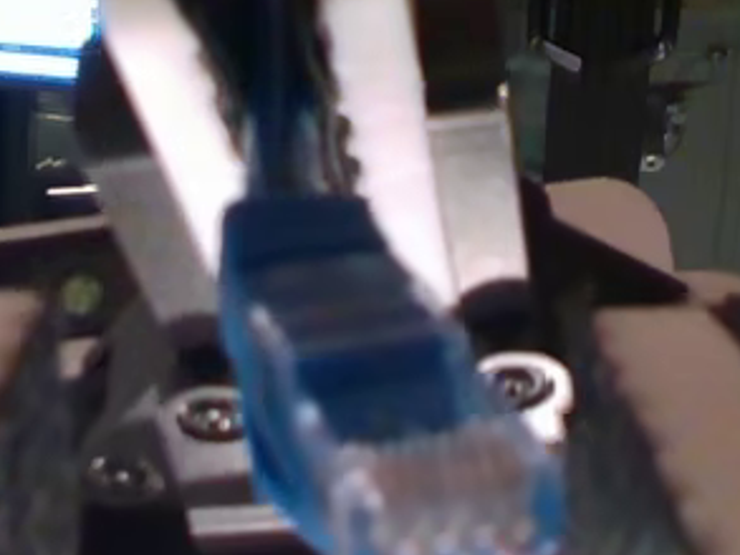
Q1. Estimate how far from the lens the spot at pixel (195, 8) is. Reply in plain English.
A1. Measured from the camera, the spot at pixel (195, 8) is 17.2 centimeters away.

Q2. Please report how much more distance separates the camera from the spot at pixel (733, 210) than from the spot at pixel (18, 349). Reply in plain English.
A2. From the camera, the spot at pixel (733, 210) is more distant than the spot at pixel (18, 349) by 266.5 centimeters.

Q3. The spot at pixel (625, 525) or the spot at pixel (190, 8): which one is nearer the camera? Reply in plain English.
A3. Looking at the spot at pixel (625, 525) and the spot at pixel (190, 8), the camera sits closer to the spot at pixel (625, 525).

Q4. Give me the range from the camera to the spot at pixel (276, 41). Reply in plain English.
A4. The camera is separated from the spot at pixel (276, 41) by 18.4 centimeters.

